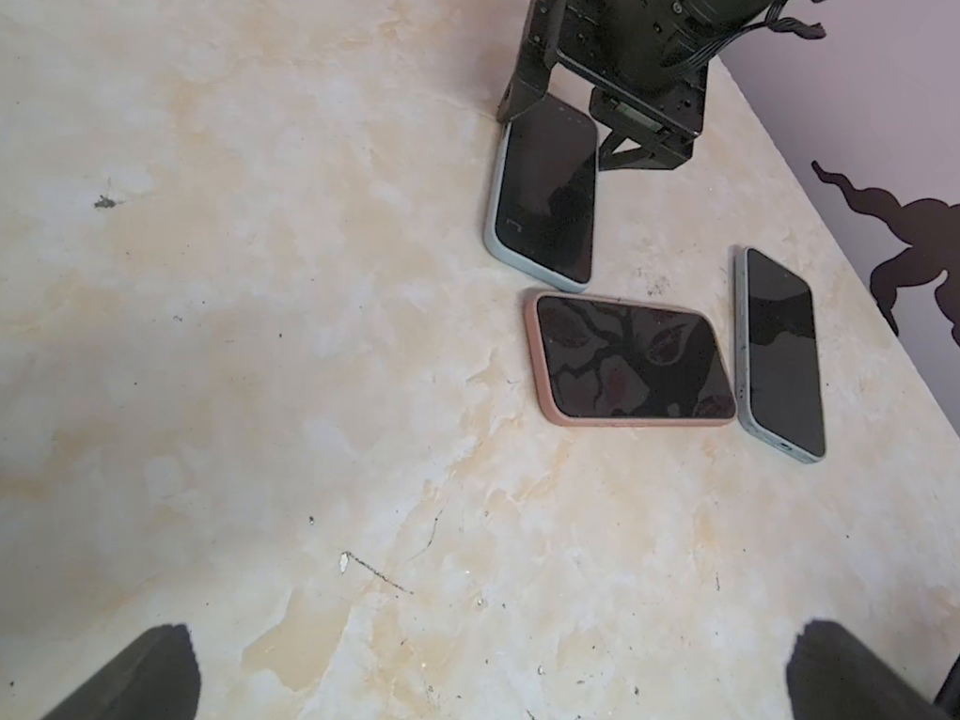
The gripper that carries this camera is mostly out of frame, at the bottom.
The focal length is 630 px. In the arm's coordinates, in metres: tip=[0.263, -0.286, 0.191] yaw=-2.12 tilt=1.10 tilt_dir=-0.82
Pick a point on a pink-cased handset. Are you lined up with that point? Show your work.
Pink-cased handset: pixel (632, 374)
Where the gripper would land if lowered vertically: (258, 707)
Offset right in the picture ≈ 0.185 m
Offset up in the picture ≈ 0.159 m
Picture right, in the arm's axes = (cos(yaw), sin(yaw)) = (cos(-2.12), sin(-2.12)) = (-0.522, -0.853)
Picture up, in the arm's axes = (-sin(yaw), cos(yaw)) = (0.853, -0.522)
Move = offset right × picture right + offset up × picture up = 0.185 × (-0.522, -0.853) + 0.159 × (0.853, -0.522) = (0.039, -0.241) m
Target = tip + move = (0.263, -0.286) + (0.039, -0.241) = (0.302, -0.527) m
Length of the move = √(0.039² + (-0.241)²) = 0.244 m
Lined up (within 0.02 m)? 0.244 ≥ 0.02, so no
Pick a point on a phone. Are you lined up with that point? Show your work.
Phone: pixel (542, 205)
Where the gripper would land if lowered vertically: (258, 707)
Offset right in the picture ≈ 0.125 m
Offset up in the picture ≈ 0.255 m
Picture right, in the arm's axes = (cos(yaw), sin(yaw)) = (cos(-2.12), sin(-2.12)) = (-0.522, -0.853)
Picture up, in the arm's axes = (-sin(yaw), cos(yaw)) = (0.853, -0.522)
Move = offset right × picture right + offset up × picture up = 0.125 × (-0.522, -0.853) + 0.255 × (0.853, -0.522) = (0.152, -0.240) m
Target = tip + move = (0.263, -0.286) + (0.152, -0.240) = (0.415, -0.526) m
Length of the move = √(0.152² + (-0.240)²) = 0.284 m
Lined up (within 0.02 m)? 0.284 ≥ 0.02, so no
